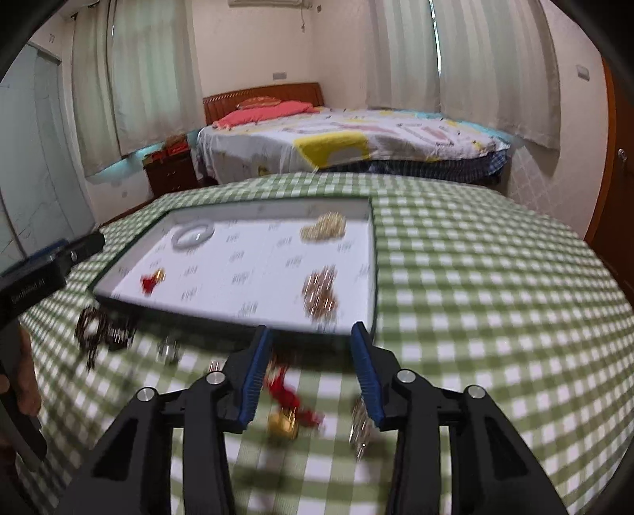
The camera is separated from the surface at (258,352) by 93 millimetres.
The red-and-gold trinket at (287,404) sits 133 millimetres from the camera.
In camera coordinates, the surface at (220,419) has a depth of 61 millimetres.
Relative to the camera, the surface at (156,174) sits at a depth of 1685 millimetres.
The photo places the surface at (442,150) at a depth of 749 millimetres.
The surface at (218,112) is more remote from the camera than the surface at (482,367) by 1777 millimetres.
From where the picture was taken, the surface at (242,268) is about 255 millimetres away.
The red-and-gold trinket at (287,404) lies at a distance from the surface at (258,352) of about 64 millimetres.
